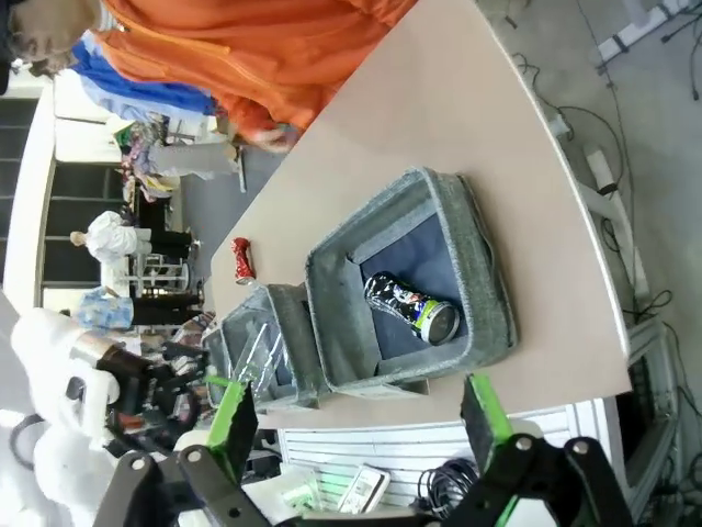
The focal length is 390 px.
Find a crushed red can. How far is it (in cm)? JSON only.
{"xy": [245, 277], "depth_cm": 100.3}
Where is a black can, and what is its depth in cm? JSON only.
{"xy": [434, 318], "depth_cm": 44.6}
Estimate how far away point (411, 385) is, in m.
0.520
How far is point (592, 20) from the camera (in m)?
0.942
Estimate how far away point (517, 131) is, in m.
0.403
